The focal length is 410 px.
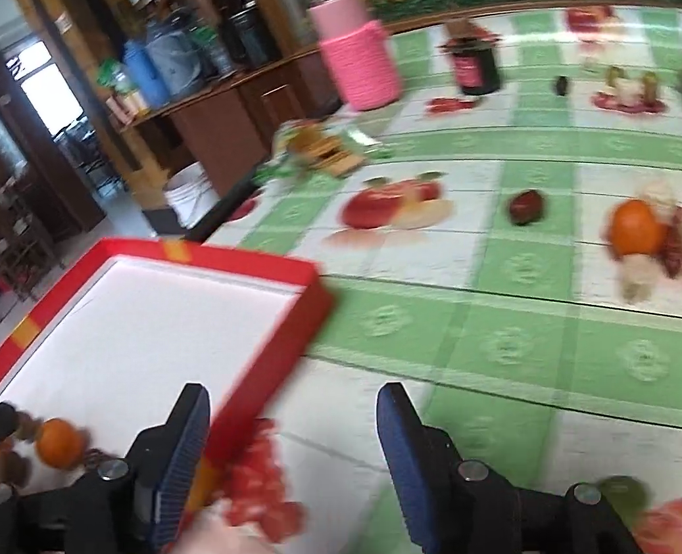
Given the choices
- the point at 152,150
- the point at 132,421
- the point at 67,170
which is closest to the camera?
the point at 132,421

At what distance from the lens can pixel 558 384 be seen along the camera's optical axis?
149 mm

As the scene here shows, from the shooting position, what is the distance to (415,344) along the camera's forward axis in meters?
0.193

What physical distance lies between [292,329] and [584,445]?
0.144 meters

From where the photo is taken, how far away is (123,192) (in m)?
3.581

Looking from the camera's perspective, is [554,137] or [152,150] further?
[152,150]

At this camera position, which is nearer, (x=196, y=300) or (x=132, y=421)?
(x=132, y=421)

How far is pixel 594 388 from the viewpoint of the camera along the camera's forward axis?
14.1cm

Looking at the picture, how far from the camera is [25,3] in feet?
4.294

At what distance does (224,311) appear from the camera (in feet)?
0.812

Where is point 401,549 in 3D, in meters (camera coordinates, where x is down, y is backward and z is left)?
(0.096, -0.120, -0.025)

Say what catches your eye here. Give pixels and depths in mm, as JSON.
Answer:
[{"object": "dark red fruit", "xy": [527, 207], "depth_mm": 218}, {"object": "tray", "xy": [250, 260], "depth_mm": 244}, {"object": "tablecloth", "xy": [559, 359], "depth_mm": 158}]

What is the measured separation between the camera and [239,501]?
15.4 centimetres

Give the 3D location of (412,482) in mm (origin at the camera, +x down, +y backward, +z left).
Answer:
(44, -80, -17)

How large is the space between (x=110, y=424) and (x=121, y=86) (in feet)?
6.186

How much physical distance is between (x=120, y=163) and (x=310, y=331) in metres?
2.327

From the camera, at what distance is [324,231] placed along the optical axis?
296mm

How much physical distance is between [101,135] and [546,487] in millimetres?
2460
